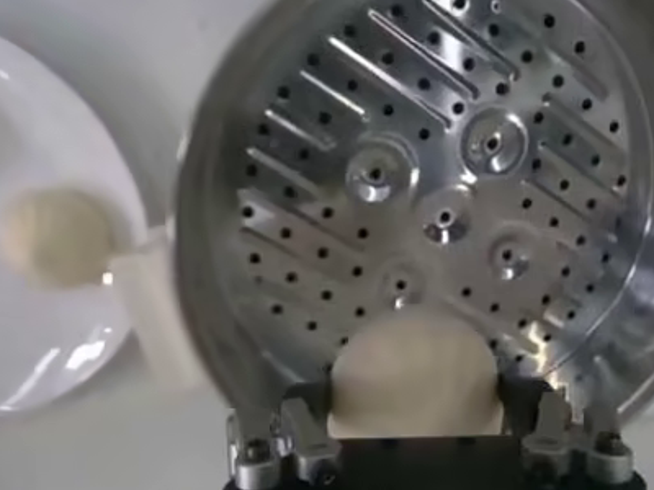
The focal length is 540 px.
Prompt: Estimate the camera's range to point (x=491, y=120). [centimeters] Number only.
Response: 31.5

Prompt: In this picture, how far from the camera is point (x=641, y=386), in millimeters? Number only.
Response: 301

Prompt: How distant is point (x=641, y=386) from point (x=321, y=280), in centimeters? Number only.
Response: 20.8

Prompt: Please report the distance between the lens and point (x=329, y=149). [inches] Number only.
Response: 12.4

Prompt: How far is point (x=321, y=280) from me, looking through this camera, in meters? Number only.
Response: 0.336

